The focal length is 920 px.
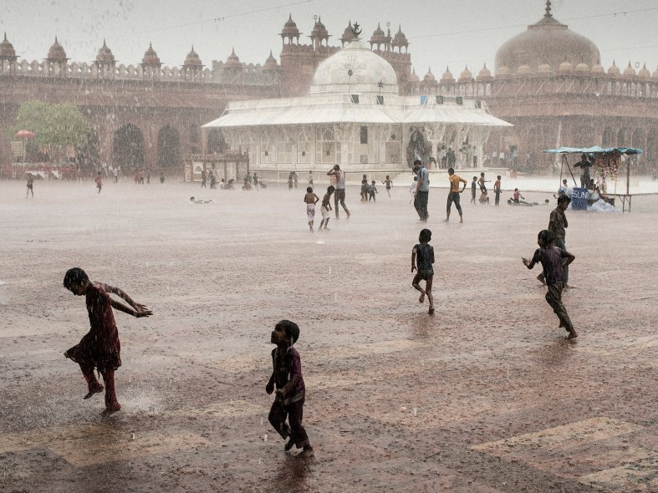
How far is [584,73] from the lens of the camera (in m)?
57.3

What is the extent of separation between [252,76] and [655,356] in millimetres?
59040

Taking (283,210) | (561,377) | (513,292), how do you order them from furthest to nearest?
(283,210), (513,292), (561,377)

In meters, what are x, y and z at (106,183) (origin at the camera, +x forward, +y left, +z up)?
(46.87, 11.34, 3.22)

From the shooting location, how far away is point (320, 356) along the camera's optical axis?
7.79 meters

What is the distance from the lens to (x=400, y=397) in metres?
6.55

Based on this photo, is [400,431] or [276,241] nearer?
[400,431]

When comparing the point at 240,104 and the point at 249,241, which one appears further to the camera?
the point at 240,104

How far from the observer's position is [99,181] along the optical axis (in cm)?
3552

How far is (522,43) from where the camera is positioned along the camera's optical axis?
214 ft

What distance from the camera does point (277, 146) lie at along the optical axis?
166 ft

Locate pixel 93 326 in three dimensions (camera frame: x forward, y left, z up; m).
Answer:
(6.31, 1.62, -0.55)

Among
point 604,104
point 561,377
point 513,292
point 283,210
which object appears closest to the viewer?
point 561,377

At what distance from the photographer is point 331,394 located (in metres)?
6.62

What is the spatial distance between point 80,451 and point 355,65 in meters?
48.6

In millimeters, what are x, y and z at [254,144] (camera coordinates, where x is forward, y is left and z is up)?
(52257, 4220, 5759)

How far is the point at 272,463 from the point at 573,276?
8182 mm

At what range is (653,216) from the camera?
943 inches

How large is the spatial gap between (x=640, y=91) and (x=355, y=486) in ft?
201

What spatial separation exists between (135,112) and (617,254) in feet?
151

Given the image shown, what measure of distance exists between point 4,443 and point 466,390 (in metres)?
3.20

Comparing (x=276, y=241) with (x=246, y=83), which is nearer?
(x=276, y=241)

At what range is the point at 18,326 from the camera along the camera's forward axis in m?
8.97
